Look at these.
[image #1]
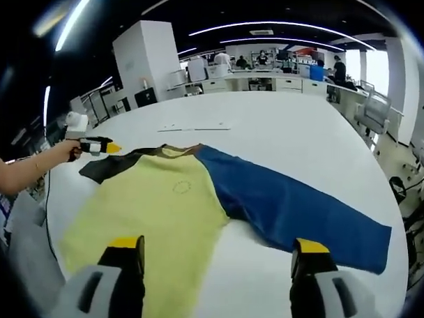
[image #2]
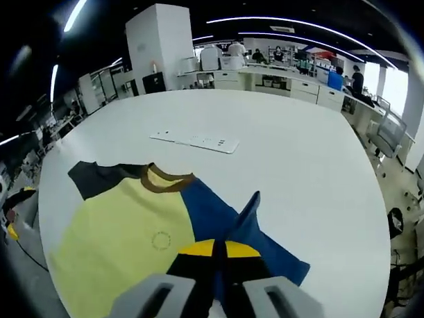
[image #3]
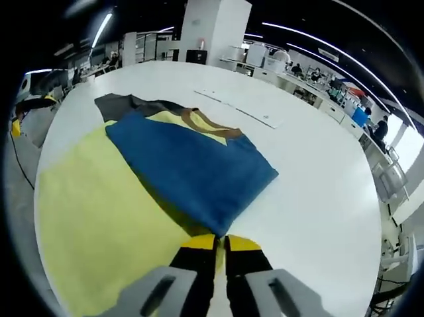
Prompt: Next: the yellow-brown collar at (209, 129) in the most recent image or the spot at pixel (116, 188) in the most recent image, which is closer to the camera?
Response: The spot at pixel (116, 188) in the most recent image.

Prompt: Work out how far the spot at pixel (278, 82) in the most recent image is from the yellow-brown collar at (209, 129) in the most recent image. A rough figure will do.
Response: Around 224 cm, point to point.

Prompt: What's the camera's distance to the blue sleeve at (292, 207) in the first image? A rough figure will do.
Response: That's 18 cm.

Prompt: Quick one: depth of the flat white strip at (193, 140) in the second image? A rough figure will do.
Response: It's 41 cm away.

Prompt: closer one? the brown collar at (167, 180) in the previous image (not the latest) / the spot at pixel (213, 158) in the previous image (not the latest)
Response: The nearer one is the brown collar at (167, 180) in the previous image (not the latest).

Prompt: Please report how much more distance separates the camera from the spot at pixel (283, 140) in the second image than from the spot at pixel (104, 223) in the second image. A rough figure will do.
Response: Around 15 cm, I think.

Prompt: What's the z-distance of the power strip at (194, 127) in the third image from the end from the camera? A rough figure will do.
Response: Around 49 cm.

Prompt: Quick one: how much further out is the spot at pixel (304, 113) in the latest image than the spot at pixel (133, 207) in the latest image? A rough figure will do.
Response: Just about 33 cm.

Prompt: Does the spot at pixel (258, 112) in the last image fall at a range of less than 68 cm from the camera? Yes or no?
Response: Yes

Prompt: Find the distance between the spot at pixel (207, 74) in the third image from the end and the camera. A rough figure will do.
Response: The depth is 217 cm.

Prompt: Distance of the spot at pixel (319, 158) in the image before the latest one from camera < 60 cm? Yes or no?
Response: Yes

